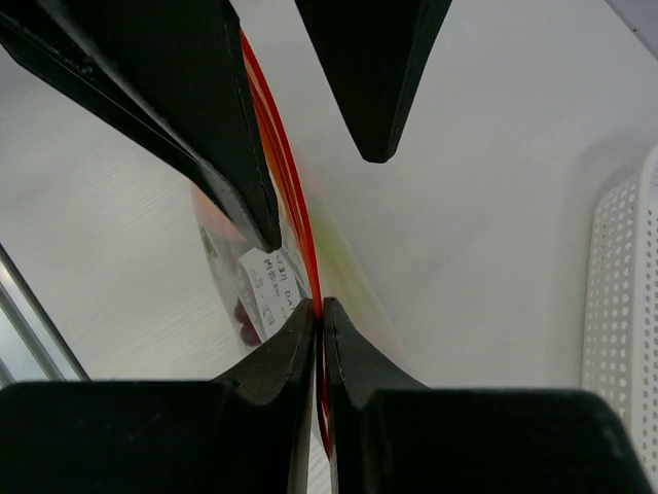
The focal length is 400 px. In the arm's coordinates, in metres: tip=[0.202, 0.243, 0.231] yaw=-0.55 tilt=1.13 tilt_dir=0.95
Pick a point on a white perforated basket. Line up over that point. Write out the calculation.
White perforated basket: pixel (620, 349)
Spot straight below the gripper: (284, 332)
Offset right in the image ≈ 0.269 m
Offset up in the image ≈ -0.014 m
Image right, in the arm's axes = (cos(yaw), sin(yaw)) = (cos(-0.55), sin(-0.55)) = (0.853, -0.523)
Image up, in the arm's axes = (-sin(yaw), cos(yaw)) = (0.523, 0.853)
Move = offset right × image right + offset up × image up = 0.269 × (0.853, -0.523) + (-0.014) × (0.523, 0.853) = (0.222, -0.153) m
Goal = tip + move = (0.202, 0.243) + (0.222, -0.153) = (0.424, 0.090) m
Distance to move = √(0.222² + (-0.153)²) = 0.270 m
Already lined up (within 0.02 m)? 0.270 ≥ 0.02, so no
